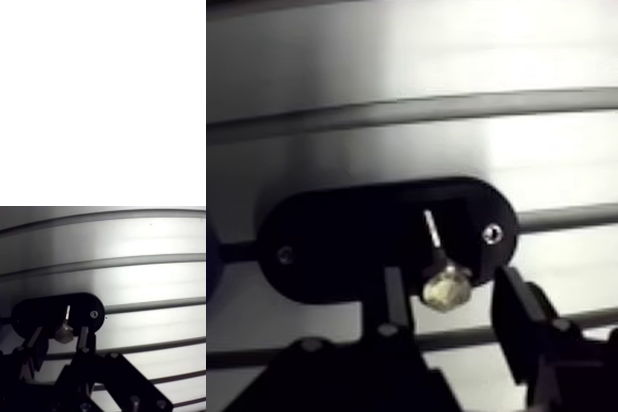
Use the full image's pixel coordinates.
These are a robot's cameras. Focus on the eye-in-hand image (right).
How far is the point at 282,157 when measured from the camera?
214mm

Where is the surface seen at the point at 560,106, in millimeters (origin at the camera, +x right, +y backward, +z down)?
(63, -228, -42)

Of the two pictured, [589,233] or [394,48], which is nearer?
[394,48]

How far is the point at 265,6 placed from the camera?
0.206 meters

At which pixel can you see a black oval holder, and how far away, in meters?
(334, 240), 0.213 meters

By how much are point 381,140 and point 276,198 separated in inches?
1.87

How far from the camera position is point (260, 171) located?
0.703ft

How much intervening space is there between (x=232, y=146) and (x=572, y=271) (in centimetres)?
15.3

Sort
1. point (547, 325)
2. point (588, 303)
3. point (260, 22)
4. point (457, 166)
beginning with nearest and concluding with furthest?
point (547, 325), point (260, 22), point (457, 166), point (588, 303)

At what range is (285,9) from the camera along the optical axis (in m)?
0.202

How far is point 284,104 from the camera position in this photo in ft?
0.686

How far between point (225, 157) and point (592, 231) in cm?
15.7

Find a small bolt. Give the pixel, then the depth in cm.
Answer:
(440, 284), 17.8 cm

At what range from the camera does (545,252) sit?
0.235 metres

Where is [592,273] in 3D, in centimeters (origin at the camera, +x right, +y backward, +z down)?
(8.1, -24.0, 2.9)

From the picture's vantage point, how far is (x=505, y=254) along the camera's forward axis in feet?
0.728

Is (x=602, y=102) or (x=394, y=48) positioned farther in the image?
(x=602, y=102)

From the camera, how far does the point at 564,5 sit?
0.212m
